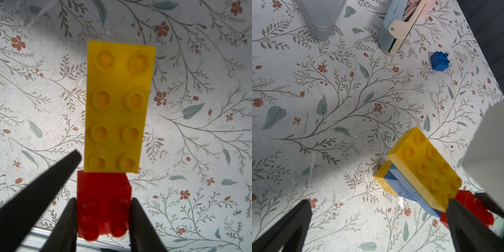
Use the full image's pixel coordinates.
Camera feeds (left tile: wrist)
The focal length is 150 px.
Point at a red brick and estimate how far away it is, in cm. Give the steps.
Location: (103, 198)
Endpoints: (77, 205), (129, 206)
Span in pixels = √((129 − 77)² + (206 − 205)²) = 52 px
Real span ≈ 3.0 cm
Distance from the camera = focal length × real span / span in pixels = 150 × 3.0 / 52 = 8.7 cm
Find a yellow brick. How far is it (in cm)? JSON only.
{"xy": [118, 106], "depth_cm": 7.5}
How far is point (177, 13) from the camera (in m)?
0.17
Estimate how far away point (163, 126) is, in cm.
21.1
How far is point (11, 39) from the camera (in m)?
0.16
